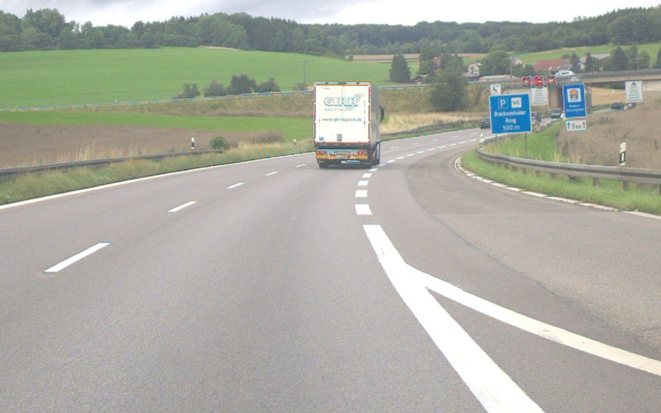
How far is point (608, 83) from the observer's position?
52645mm

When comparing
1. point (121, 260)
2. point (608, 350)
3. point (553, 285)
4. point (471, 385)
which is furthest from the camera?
point (121, 260)

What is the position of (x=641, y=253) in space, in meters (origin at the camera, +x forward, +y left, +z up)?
(25.44, -4.04, -0.60)

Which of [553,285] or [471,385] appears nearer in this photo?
[471,385]

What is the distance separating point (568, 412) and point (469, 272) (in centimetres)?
1110

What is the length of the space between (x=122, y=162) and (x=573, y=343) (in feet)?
164

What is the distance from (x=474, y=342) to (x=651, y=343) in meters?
1.31

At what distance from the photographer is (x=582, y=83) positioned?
5257 centimetres

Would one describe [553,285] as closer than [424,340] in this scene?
No

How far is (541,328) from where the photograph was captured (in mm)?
15742

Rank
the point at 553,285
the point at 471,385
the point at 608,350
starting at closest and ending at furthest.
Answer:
the point at 471,385 < the point at 608,350 < the point at 553,285

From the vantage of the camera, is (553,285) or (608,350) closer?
(608,350)

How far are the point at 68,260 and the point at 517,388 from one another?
1221 centimetres

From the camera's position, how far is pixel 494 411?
10949 millimetres

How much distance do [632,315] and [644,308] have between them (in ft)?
2.03

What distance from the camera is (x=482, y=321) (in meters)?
16.4

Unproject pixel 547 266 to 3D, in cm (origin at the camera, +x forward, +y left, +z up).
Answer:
(2332, -258, -71)

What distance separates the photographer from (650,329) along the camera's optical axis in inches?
618

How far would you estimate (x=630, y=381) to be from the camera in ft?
40.7

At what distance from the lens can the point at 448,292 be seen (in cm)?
1922

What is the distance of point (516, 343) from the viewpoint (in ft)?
48.4

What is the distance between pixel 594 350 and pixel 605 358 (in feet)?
1.06

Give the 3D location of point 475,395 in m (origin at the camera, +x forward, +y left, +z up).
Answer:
(11.77, -0.87, -1.13)
